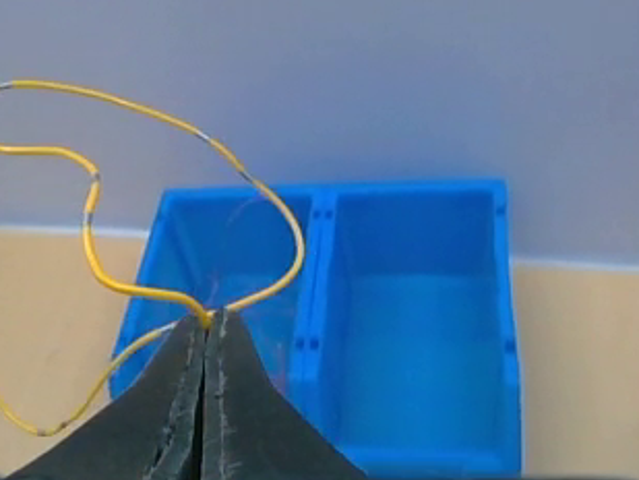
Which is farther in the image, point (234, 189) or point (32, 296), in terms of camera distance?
point (32, 296)

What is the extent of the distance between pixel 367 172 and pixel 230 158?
125 mm

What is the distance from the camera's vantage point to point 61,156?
0.799 meters

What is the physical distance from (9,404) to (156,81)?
0.330 metres

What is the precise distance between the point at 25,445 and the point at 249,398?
67.9cm

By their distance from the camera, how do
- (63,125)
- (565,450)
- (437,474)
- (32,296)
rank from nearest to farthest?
(437,474)
(565,450)
(63,125)
(32,296)

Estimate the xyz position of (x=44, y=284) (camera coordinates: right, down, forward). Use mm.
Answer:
(-291, 47, 842)

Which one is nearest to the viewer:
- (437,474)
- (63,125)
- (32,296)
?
(437,474)

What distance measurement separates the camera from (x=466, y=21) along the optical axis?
0.616m

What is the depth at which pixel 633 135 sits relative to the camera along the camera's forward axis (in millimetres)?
668

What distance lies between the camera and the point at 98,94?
0.726m

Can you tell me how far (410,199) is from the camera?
2.345 ft

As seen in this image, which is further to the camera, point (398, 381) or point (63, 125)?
point (63, 125)

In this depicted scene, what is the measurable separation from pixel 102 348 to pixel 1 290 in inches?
6.09

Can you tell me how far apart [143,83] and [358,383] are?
0.323 m

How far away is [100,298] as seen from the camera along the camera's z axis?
0.818 metres

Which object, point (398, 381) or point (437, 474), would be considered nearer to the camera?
point (437, 474)

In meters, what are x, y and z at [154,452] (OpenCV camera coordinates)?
(-0.017, 0.022, 0.084)

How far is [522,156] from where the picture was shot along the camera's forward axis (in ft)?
2.306

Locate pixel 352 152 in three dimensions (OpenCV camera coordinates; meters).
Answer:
(0.028, -0.078, 0.731)

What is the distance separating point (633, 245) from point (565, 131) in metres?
0.146

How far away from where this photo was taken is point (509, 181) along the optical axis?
725 mm

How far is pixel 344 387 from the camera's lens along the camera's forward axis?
70.9 cm
